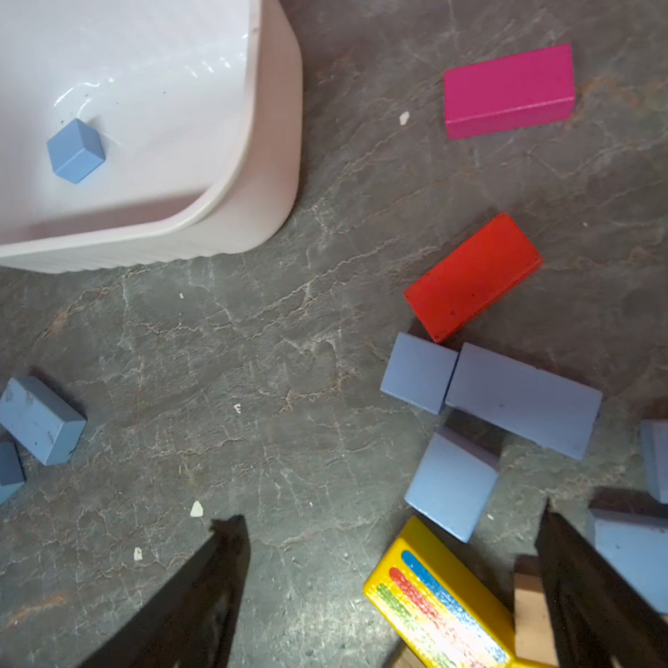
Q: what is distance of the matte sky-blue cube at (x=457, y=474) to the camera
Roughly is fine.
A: It's roughly 15 cm from the lens.
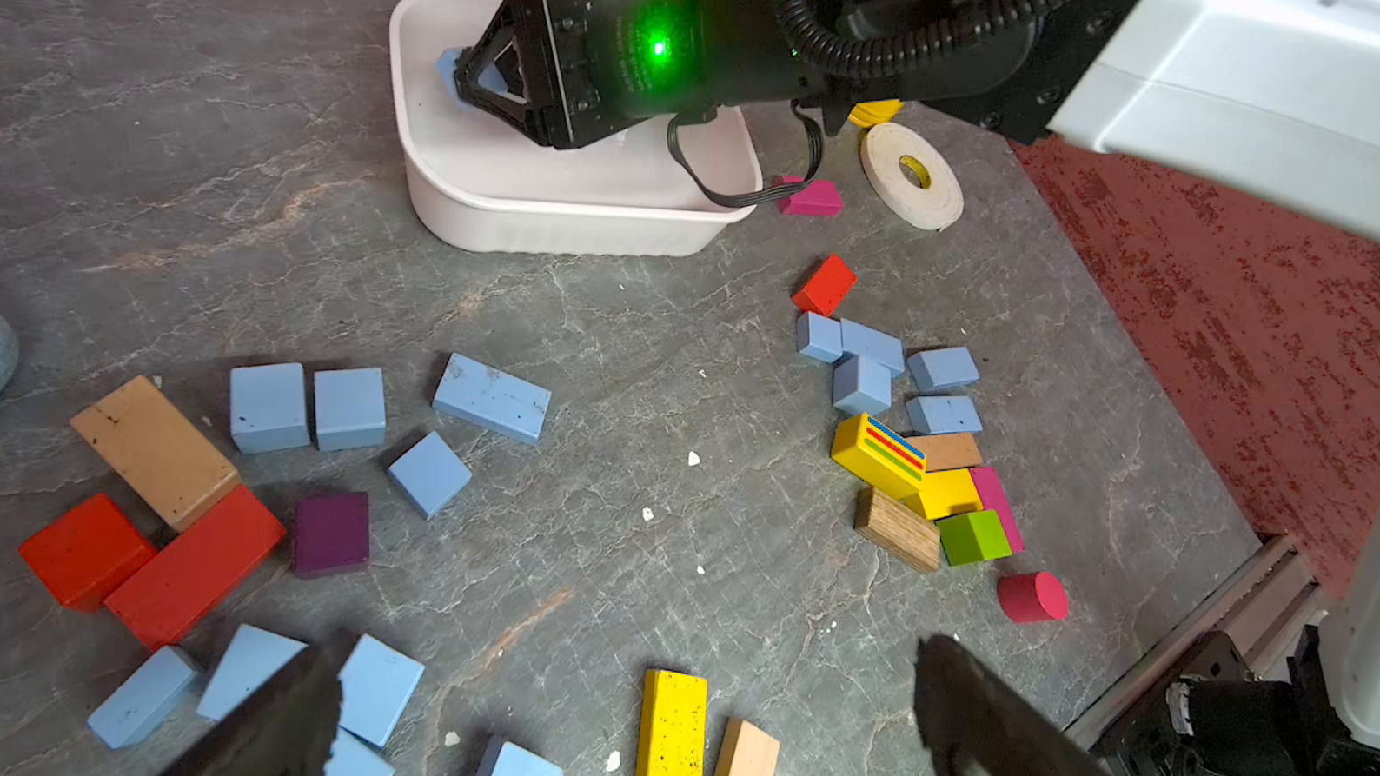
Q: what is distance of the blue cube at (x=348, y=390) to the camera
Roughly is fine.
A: It's roughly 29 cm from the lens.
